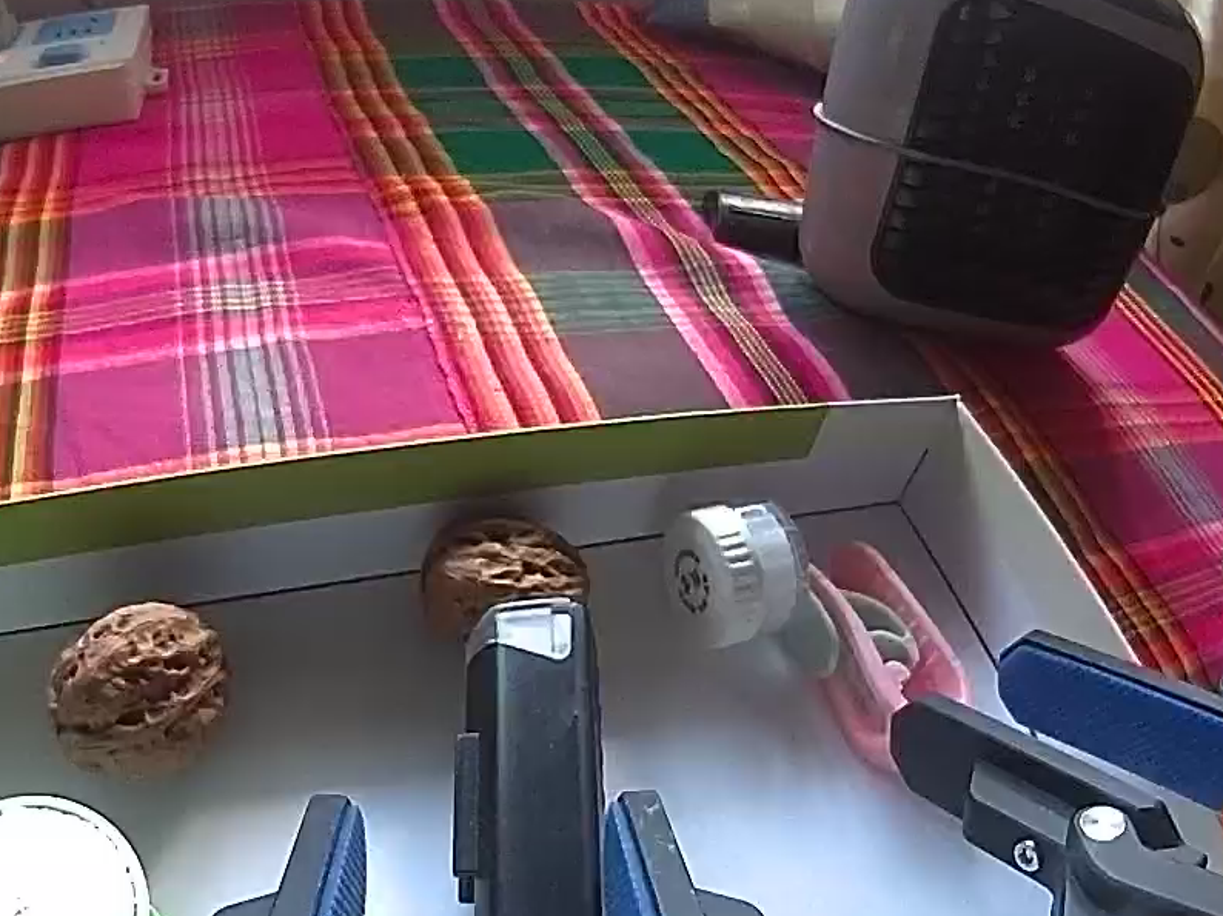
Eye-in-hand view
[request] Estimate depth: the white cap at (x=733, y=565). Measure in centimeters. No need to be exact.
[reply] 17 cm
[request] What's the depth of the white round lid at (x=33, y=898) in this frame in centimeters? No need to be exact.
[reply] 11 cm
[request] Determine the physical width of the white cap at (x=733, y=565). Measure in centimeters. No need to be exact.
[reply] 3 cm
